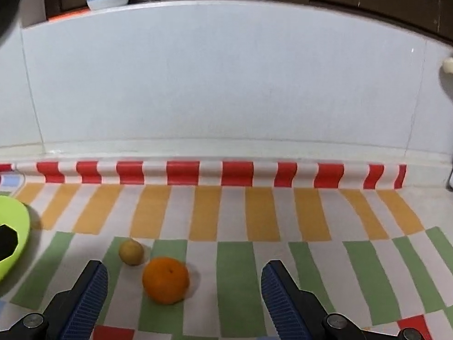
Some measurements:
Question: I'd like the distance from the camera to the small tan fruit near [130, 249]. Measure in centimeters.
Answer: 27.2

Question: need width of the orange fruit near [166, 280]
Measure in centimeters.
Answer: 4.0

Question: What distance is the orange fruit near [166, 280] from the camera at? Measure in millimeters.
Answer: 227

